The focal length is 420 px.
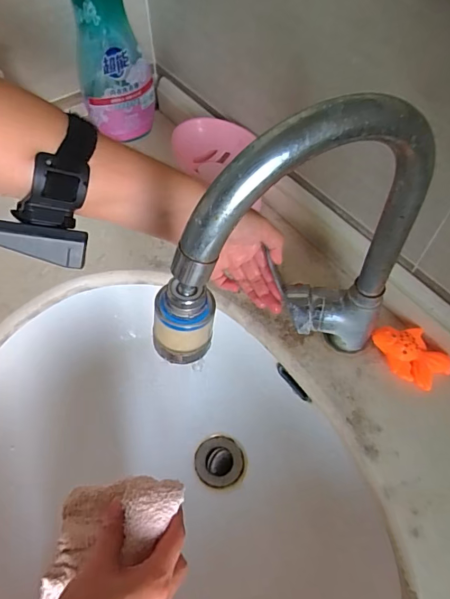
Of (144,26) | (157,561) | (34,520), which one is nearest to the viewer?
(157,561)

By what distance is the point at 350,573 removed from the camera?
408 mm

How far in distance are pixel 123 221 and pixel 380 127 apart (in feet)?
0.68

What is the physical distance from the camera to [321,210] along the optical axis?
0.50m

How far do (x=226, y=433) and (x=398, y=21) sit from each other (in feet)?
1.52

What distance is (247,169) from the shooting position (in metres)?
0.20

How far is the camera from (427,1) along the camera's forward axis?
28.9cm

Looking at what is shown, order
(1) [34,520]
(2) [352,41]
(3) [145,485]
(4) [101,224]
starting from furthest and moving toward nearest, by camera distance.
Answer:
(4) [101,224], (1) [34,520], (2) [352,41], (3) [145,485]

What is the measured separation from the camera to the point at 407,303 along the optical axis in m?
0.45

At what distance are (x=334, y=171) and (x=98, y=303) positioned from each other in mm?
320

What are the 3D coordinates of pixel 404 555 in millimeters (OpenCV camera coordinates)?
(147, 210, 349)

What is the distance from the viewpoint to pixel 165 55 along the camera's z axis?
2.056 ft

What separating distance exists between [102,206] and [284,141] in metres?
0.17

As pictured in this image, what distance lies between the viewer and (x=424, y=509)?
363 mm

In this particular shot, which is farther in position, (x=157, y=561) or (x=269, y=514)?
(x=269, y=514)

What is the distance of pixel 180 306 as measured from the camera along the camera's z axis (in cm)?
25.0

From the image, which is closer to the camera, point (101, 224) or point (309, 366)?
point (309, 366)

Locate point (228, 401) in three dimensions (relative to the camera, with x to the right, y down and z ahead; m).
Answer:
(0.004, 0.135, 0.561)

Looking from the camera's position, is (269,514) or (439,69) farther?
(269,514)

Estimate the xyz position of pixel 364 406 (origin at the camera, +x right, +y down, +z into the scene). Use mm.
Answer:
(135, 105, 414)

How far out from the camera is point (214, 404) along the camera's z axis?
561mm

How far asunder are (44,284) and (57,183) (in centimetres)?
24.1

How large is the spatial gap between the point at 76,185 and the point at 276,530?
1.329 feet
